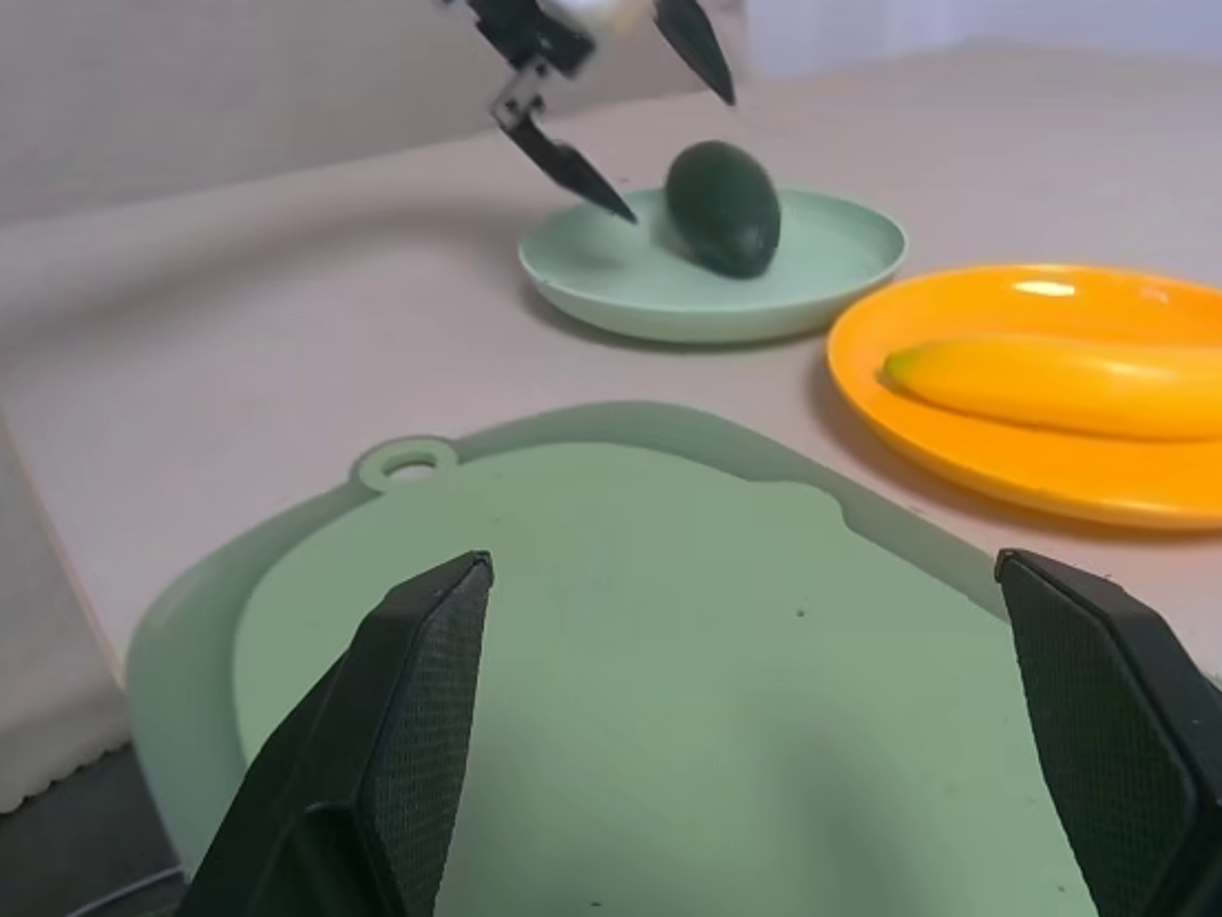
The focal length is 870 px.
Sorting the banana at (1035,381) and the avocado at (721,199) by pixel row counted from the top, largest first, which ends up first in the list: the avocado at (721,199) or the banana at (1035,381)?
the banana

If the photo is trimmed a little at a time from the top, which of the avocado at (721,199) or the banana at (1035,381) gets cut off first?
the avocado

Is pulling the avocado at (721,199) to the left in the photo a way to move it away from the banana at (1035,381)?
yes

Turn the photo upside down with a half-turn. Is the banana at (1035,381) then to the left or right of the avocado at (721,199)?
left

